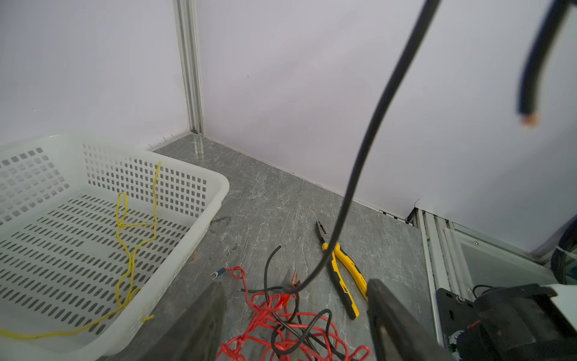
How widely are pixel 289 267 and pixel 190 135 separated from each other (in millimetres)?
499

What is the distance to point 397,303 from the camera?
7.2 cm

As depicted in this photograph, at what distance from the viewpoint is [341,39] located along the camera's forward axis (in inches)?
17.34

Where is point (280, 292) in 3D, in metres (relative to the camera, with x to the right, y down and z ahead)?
(-0.019, 0.172, 0.325)

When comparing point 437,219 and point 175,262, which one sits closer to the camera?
point 175,262

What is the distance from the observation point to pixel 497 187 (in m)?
0.464

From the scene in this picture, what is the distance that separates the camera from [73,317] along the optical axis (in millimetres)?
251

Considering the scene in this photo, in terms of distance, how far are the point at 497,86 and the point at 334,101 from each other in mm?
309

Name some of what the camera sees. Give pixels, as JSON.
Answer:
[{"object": "yellow cable", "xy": [132, 263]}, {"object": "black cable", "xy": [365, 149]}]

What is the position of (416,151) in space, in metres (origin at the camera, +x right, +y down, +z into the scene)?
(0.299, -0.059, 0.490)

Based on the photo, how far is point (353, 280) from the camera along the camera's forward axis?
363 millimetres

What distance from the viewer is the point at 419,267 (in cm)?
41.1

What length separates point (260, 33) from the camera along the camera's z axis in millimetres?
494

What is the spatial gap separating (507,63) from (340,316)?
0.508 metres

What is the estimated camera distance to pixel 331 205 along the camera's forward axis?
50.5 centimetres

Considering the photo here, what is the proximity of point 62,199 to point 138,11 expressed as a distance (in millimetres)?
397

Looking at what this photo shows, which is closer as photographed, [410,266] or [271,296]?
[271,296]
